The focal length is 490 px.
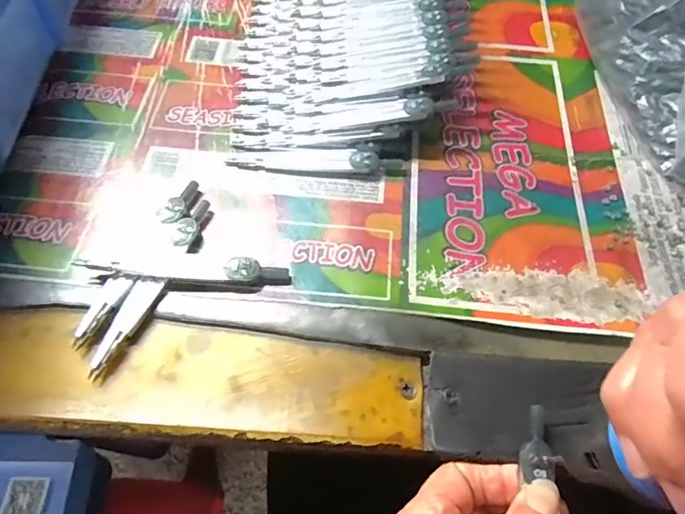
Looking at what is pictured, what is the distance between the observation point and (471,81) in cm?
35.8

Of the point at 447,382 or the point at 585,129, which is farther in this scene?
the point at 585,129

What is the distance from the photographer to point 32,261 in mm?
272

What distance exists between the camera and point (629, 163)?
0.324 meters

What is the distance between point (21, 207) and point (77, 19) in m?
0.174

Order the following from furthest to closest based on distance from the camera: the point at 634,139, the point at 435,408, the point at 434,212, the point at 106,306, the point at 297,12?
the point at 297,12 > the point at 634,139 > the point at 434,212 > the point at 106,306 > the point at 435,408

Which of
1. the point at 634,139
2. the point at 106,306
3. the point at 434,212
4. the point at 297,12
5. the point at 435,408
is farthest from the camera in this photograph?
the point at 297,12

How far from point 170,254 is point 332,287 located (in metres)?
0.091

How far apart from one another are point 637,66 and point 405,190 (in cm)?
18.5

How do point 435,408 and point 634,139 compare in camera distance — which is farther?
point 634,139

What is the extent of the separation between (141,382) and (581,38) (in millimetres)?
397

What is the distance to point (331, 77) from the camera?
1.070ft

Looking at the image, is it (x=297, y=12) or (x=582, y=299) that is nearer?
(x=582, y=299)

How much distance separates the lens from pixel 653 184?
0.314 m

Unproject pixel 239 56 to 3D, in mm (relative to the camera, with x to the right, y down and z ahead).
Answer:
(-77, -150, 366)

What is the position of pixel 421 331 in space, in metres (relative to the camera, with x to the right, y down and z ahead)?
(0.042, 0.039, 0.256)

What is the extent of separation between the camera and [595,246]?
29.0 cm

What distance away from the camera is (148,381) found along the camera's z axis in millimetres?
241

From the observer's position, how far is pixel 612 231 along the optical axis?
0.968 ft

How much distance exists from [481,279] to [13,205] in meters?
0.278

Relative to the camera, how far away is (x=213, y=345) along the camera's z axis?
0.254 meters

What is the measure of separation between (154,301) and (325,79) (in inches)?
7.10

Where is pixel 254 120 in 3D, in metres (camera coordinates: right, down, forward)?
(-0.060, -0.093, 0.330)
